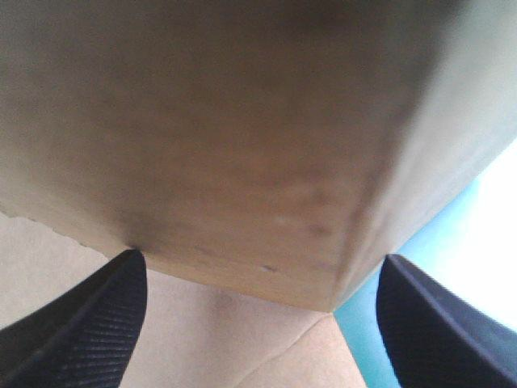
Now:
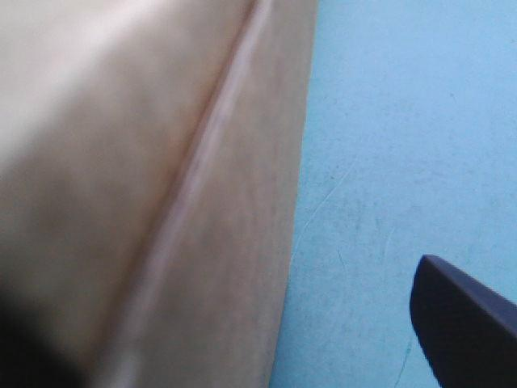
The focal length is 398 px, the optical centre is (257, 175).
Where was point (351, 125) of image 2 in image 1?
out of view
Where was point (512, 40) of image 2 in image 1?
out of view
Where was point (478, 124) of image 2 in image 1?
out of view
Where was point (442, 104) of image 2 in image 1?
out of view
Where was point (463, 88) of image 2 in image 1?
out of view
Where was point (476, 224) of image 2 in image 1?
out of view
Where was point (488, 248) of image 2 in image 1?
out of view
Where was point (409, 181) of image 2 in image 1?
out of view
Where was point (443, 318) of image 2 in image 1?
on the gripper
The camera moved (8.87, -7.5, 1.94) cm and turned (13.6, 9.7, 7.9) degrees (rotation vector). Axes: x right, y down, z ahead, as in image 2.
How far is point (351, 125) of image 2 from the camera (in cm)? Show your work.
Same point in image 1: out of view, so can't triangulate
Estimated depth ~ 28.5 cm
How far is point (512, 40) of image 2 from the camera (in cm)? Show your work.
Same point in image 1: out of view, so can't triangulate
Estimated depth ~ 32.8 cm
